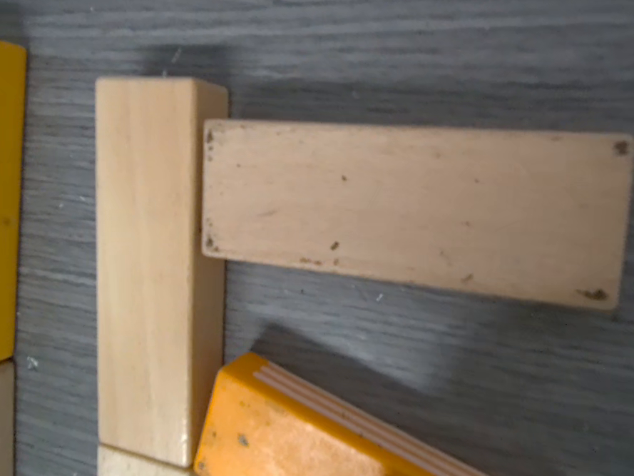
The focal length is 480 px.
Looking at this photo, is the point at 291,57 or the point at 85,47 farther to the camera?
the point at 85,47

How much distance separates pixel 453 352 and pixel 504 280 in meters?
0.028

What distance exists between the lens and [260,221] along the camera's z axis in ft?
0.362

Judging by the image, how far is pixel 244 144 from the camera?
110 mm

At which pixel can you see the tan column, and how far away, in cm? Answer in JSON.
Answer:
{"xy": [144, 273], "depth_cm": 12.6}

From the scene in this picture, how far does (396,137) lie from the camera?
0.094m

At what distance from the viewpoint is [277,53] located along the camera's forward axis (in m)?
0.120

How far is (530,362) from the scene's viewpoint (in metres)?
0.101

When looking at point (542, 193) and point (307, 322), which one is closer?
point (542, 193)

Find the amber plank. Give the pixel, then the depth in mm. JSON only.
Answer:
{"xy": [299, 459], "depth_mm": 114}

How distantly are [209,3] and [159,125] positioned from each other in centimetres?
3.4

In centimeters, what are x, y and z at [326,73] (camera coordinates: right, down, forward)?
(0.3, -3.7, 11.5)

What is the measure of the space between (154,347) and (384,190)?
0.071m

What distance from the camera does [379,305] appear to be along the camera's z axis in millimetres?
116

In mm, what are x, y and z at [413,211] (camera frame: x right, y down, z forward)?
(20, -5, 94)

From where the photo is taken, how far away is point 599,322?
9.4 centimetres

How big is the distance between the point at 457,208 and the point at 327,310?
0.046 m

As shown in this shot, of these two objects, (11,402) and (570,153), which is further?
(11,402)

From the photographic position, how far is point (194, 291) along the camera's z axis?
0.399 feet
